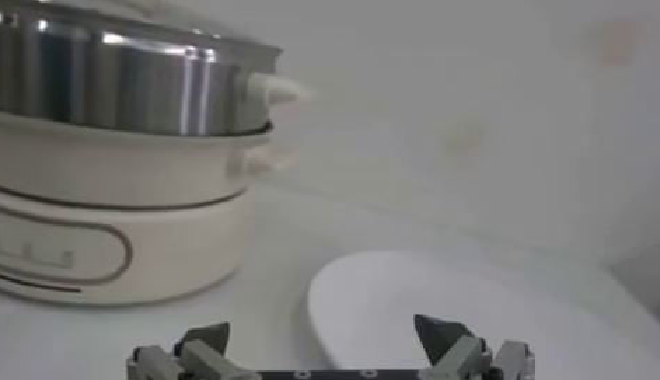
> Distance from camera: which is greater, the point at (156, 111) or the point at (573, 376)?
point at (573, 376)
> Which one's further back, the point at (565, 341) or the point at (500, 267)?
point at (500, 267)
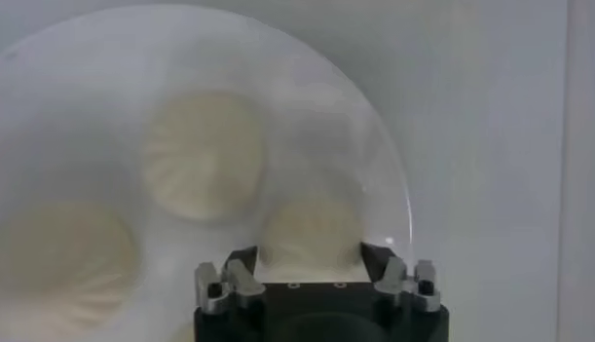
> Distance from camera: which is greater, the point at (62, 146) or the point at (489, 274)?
point at (489, 274)
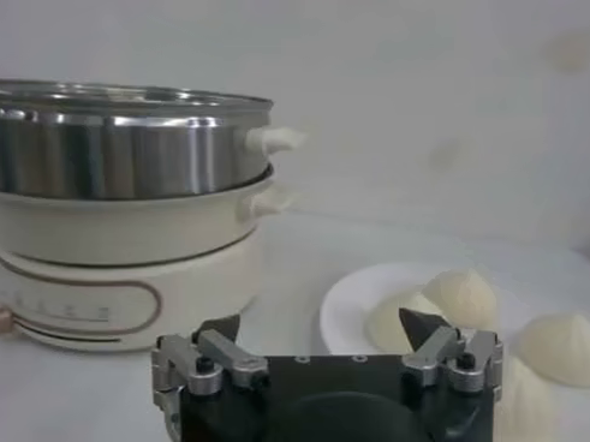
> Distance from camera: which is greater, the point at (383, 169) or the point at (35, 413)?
point at (383, 169)
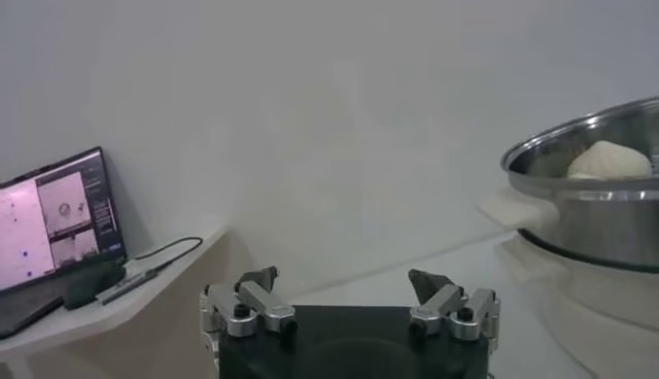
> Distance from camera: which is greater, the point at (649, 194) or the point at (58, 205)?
point at (58, 205)
